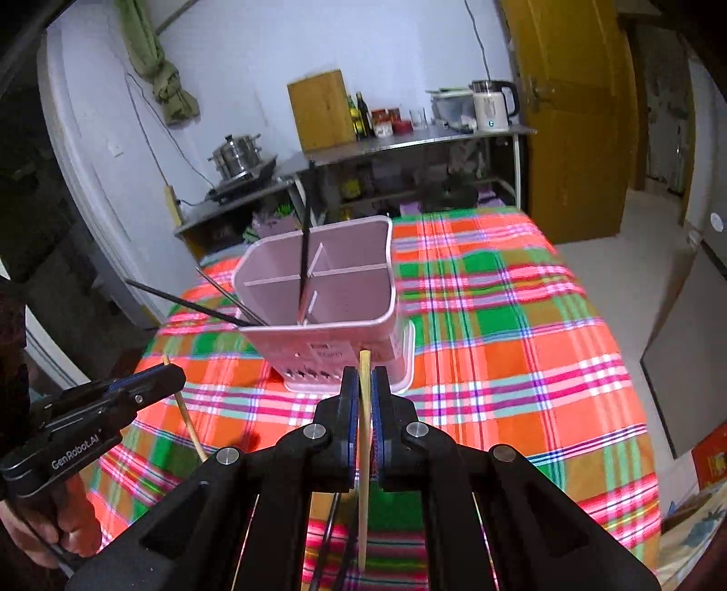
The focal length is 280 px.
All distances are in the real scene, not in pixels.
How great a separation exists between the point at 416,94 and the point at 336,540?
1.671 metres

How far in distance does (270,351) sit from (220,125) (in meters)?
1.674

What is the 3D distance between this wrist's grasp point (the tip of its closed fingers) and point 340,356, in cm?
10.6

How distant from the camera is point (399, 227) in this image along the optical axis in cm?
50.3

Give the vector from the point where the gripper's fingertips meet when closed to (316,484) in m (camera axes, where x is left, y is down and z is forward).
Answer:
(0.014, 0.014, -0.063)

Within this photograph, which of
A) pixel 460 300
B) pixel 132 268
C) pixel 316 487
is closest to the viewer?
pixel 316 487

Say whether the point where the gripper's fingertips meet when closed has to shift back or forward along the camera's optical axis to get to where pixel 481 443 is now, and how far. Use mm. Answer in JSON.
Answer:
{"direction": "forward", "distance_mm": 70}

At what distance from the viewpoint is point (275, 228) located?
4.099 ft

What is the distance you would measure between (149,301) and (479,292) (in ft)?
4.797

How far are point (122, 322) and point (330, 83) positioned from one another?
264.6cm

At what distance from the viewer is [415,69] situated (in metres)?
1.057

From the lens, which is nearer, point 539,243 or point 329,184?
point 539,243

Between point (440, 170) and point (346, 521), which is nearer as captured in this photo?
point (346, 521)

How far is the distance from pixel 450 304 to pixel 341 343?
163mm

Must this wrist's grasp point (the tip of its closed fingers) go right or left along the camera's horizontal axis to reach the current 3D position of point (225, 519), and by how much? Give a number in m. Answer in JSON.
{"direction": "left", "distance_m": 0.033}

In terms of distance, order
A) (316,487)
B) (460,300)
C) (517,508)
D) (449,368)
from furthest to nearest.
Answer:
(460,300) → (449,368) → (316,487) → (517,508)

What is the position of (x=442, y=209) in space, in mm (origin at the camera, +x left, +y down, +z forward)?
(-375, -440, 1201)

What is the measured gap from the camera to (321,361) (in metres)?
0.245

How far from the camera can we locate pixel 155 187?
1042 mm

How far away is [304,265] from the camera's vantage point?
0.188m

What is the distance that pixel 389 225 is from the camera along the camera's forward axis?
224mm

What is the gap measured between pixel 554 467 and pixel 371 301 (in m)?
0.215

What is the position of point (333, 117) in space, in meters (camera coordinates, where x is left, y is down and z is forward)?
(0.145, -0.980, 1.220)

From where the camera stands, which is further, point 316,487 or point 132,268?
point 132,268

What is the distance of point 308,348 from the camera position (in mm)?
231

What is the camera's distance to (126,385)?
0.111 meters

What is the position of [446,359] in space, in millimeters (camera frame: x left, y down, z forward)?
(-87, 55, 271)
